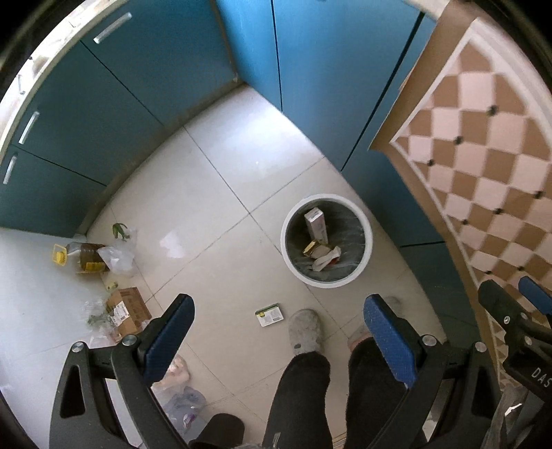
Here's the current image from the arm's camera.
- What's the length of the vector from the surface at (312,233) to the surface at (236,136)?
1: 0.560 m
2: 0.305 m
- 1: 0.560 m
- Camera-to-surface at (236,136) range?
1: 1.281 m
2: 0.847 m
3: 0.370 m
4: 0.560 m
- 2: 0.847 m
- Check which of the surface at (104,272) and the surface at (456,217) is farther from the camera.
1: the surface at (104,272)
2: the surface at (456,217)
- 1: the surface at (104,272)
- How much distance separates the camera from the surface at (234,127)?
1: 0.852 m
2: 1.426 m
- 1: 0.852 m
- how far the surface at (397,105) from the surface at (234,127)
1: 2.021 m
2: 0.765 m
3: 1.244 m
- 2: 0.765 m
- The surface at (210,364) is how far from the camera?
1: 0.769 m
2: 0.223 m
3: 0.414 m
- 1: 0.769 m
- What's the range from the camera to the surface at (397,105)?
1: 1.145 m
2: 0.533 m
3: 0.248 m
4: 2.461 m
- 3: 0.248 m
